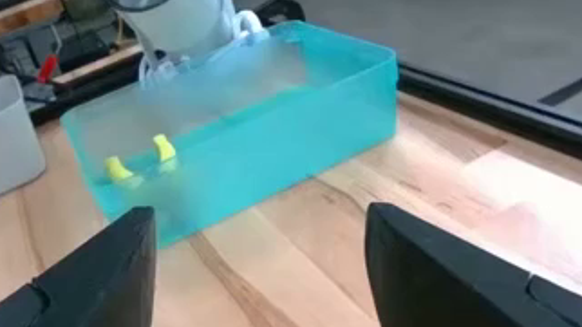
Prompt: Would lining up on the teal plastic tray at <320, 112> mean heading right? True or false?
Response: True

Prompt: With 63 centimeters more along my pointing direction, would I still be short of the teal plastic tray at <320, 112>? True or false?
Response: False

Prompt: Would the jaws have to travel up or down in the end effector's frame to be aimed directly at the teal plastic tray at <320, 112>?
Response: Down

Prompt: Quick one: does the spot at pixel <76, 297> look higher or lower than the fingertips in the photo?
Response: Lower

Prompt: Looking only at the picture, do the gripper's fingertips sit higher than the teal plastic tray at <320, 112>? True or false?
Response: False

